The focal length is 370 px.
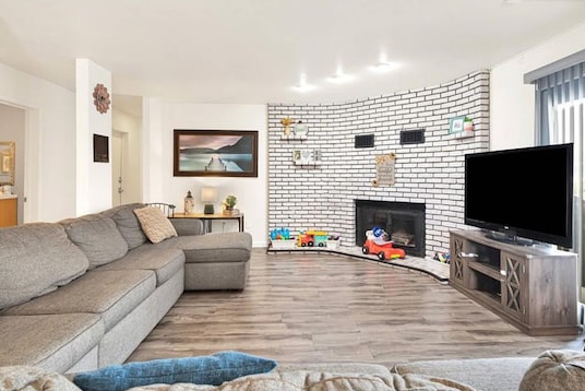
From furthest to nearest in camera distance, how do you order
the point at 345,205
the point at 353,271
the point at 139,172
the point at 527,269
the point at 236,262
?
1. the point at 139,172
2. the point at 345,205
3. the point at 353,271
4. the point at 236,262
5. the point at 527,269

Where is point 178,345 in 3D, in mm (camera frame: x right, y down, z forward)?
(-786, 1038, 2614)

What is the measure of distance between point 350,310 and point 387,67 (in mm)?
2680

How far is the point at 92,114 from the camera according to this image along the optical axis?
4.18 metres

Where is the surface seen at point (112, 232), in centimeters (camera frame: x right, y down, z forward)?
(-165, 33, 348)

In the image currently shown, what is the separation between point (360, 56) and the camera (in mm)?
3761

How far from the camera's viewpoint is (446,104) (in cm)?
479

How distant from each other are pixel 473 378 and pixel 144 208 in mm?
3917

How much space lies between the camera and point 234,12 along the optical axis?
9.23 ft

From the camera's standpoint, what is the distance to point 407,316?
3.13 meters

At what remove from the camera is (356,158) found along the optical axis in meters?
6.07

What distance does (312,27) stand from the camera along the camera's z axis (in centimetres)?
306

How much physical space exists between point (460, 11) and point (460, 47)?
0.84m

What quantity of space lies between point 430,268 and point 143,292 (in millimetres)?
3426

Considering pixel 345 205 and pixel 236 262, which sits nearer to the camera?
pixel 236 262

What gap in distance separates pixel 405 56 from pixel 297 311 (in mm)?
2747

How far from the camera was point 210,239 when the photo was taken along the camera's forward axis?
401cm

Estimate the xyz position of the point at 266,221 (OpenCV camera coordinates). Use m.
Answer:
(-0.44, 0.44, 6.47)

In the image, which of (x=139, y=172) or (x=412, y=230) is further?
(x=139, y=172)

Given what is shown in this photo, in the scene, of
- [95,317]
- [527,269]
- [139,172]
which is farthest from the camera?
[139,172]

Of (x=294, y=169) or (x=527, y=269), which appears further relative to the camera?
(x=294, y=169)

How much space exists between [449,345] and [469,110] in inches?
117

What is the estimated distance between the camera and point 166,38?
338 centimetres
